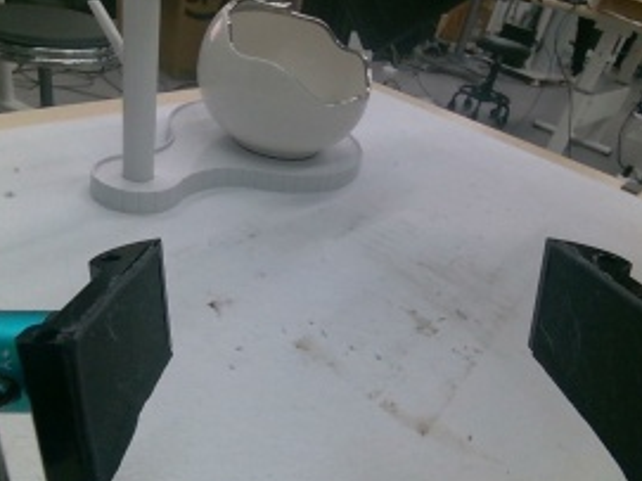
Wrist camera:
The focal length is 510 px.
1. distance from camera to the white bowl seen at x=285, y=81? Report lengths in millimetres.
345
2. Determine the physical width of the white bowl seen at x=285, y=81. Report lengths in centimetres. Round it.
13
